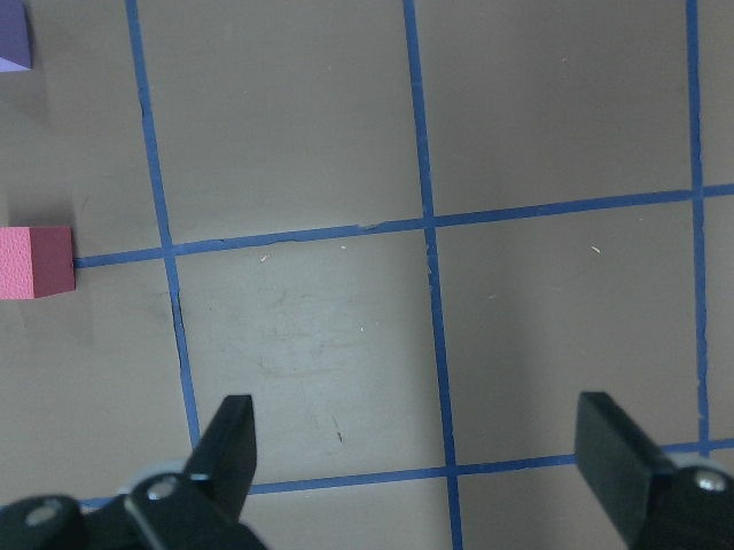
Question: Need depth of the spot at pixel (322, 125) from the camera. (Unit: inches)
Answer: Looks like 18.7 inches.

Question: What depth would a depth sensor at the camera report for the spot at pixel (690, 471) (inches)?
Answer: The camera is 4.1 inches from the spot at pixel (690, 471).

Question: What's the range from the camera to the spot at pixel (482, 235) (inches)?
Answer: Close to 19.0 inches.

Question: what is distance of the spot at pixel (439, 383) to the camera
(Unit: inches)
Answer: Maybe 19.7 inches.

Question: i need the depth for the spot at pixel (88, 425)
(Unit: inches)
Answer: It's 20.1 inches away.

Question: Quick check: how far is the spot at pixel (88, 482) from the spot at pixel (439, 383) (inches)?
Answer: Roughly 13.9 inches.

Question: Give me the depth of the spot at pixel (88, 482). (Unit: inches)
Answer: Its depth is about 20.4 inches.

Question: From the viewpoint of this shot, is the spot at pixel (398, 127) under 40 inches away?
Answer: yes

